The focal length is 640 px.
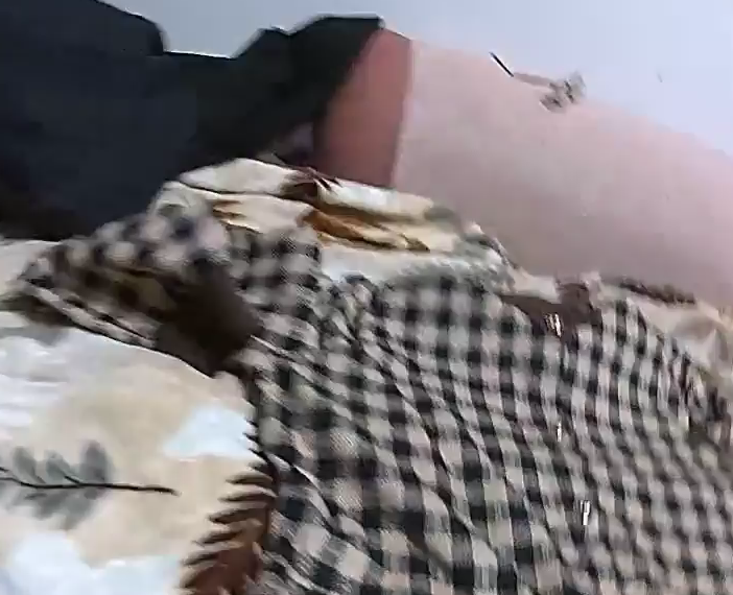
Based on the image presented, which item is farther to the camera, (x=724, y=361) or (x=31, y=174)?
(x=724, y=361)

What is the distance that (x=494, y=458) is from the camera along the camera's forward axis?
0.402 m

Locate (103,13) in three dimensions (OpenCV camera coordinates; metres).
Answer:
(-0.248, -0.307, 0.579)

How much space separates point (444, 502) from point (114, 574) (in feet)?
0.600

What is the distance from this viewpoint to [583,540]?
35.4 centimetres

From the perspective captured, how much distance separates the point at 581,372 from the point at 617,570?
18.2cm

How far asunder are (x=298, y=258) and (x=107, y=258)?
13.7 centimetres

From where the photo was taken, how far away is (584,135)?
0.785 meters

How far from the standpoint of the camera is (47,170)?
19.25 inches

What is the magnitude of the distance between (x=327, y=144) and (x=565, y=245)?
12.35 inches

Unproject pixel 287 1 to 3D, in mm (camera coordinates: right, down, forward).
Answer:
(-100, -474, 941)

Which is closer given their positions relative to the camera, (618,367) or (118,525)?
(118,525)

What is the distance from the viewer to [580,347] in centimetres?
49.8

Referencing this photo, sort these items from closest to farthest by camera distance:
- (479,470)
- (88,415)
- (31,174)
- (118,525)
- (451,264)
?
1. (118,525)
2. (88,415)
3. (479,470)
4. (31,174)
5. (451,264)

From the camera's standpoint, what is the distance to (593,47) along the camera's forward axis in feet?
3.114

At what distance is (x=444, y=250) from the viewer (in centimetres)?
71.6

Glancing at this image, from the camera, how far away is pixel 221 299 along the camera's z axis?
40.2cm

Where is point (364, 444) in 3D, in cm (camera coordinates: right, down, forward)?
(0.0, 8.2, 35.6)

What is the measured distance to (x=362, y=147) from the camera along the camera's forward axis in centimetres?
75.9

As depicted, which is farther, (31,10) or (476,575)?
(31,10)

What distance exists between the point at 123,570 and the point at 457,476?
202mm

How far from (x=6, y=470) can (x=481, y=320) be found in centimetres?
36.1

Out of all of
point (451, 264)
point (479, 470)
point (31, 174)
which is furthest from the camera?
point (451, 264)
